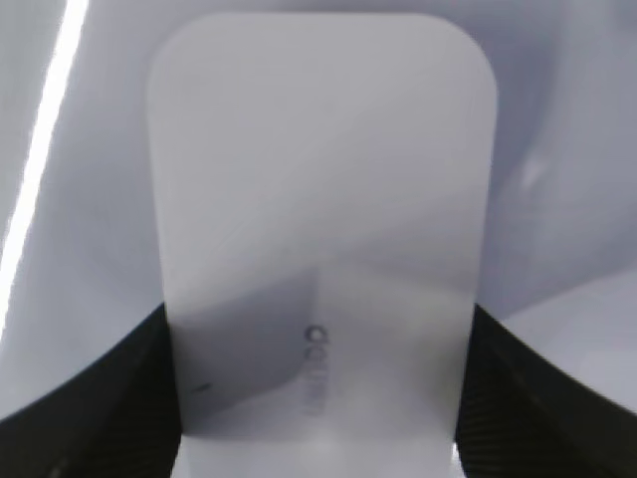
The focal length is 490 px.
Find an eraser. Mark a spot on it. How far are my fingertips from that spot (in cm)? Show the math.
Where the fingertips would meet: pixel (316, 323), depth ≈ 12.1 cm
Eraser: pixel (320, 220), depth ≈ 9.0 cm
Forward = object depth − fingertip depth = 9.0 − 12.1 = -3.1 cm
Right of the fingertips ≈ 0.1 cm
Down from the fingertips ≈ -2.5 cm
Straight-line distance = √(forward² + right² + down²) = √((-3.1)² + 0.1² + (-2.5)²) = 4.0 cm
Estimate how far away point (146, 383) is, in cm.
8.7
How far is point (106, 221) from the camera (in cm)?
15.3
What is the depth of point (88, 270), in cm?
16.1
